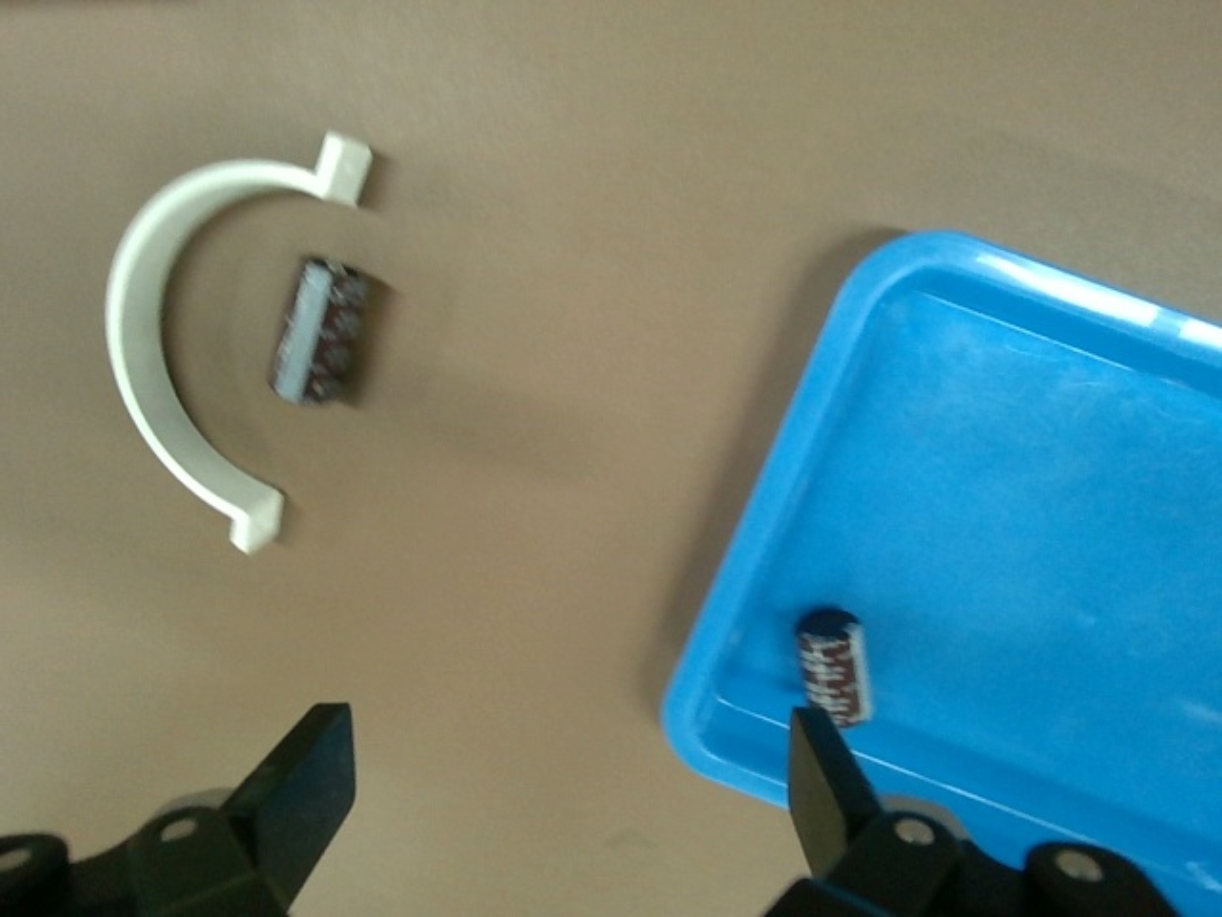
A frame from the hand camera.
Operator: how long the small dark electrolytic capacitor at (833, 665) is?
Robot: I make the small dark electrolytic capacitor at (833, 665) about 5.2 centimetres.
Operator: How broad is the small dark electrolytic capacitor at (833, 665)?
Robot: Around 2.7 centimetres across.
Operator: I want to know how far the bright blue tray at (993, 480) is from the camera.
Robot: Maybe 32.0 centimetres.
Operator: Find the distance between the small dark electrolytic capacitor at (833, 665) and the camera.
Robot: 32.4 centimetres, roughly.
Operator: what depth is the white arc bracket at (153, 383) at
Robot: Estimated at 35.6 centimetres.
